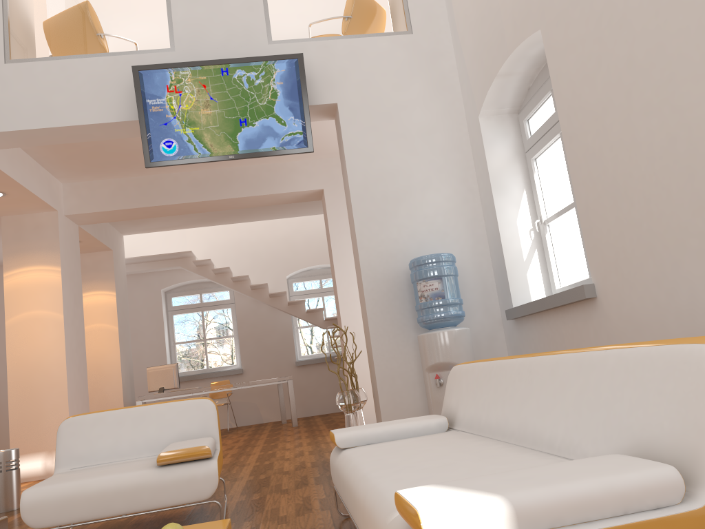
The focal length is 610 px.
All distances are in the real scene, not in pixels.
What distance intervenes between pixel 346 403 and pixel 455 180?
2107mm

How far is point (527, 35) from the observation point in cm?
402

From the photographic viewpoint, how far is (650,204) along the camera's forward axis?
2.92 meters

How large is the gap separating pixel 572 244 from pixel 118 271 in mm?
7116

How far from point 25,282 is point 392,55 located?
15.8 feet

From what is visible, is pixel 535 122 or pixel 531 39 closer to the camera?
pixel 531 39

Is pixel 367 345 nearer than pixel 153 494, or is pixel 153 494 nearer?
pixel 153 494

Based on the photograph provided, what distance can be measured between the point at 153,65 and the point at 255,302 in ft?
22.2

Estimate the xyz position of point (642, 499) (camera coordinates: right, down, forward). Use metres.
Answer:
(0.55, 0.45, 1.17)

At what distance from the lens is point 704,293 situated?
261 cm

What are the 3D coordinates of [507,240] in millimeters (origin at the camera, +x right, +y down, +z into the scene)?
(1250, -197, 4918)

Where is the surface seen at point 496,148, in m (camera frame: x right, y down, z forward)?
(1.19, -0.96, 5.06)

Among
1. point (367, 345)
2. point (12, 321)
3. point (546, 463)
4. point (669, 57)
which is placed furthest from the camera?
point (12, 321)

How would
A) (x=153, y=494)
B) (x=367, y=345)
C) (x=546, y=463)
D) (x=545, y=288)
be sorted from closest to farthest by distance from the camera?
(x=546, y=463) → (x=153, y=494) → (x=545, y=288) → (x=367, y=345)

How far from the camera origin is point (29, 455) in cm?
664

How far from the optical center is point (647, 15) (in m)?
2.77

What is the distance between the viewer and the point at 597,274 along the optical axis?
11.4ft

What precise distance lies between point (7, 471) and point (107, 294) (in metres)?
4.76

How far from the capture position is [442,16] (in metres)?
5.58

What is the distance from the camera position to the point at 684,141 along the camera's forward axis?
2.63m

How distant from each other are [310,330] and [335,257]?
6.06 m

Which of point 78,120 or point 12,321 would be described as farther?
point 12,321

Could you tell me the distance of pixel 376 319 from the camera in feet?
16.4
